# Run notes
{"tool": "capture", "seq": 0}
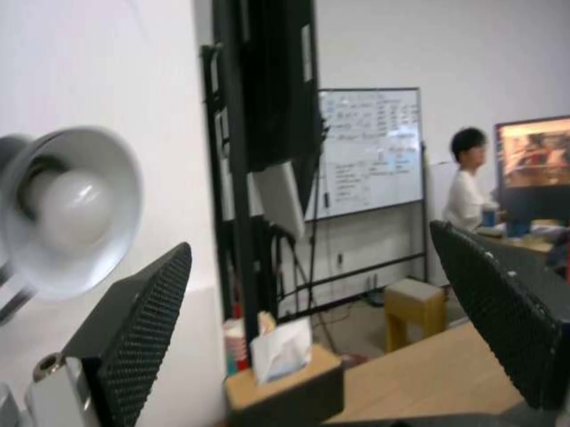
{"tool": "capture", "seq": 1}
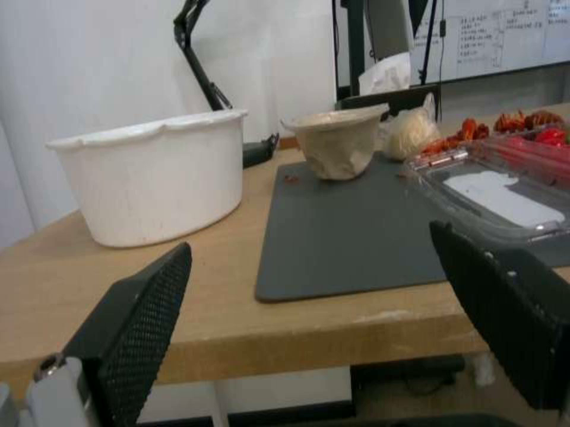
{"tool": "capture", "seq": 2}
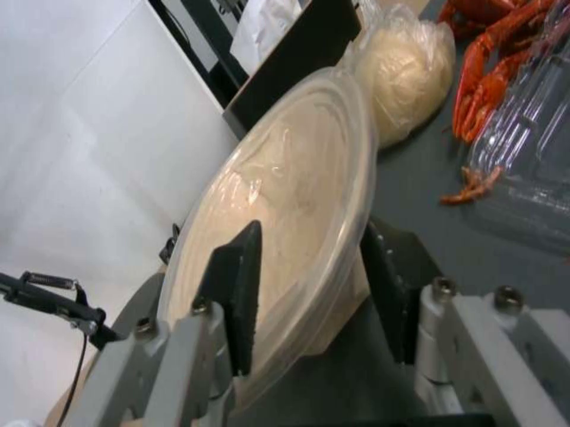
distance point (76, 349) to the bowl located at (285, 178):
474mm
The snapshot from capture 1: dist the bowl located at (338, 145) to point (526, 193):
194mm
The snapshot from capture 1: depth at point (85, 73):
750mm
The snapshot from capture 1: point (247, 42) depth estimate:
735mm
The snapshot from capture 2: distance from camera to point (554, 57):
145mm
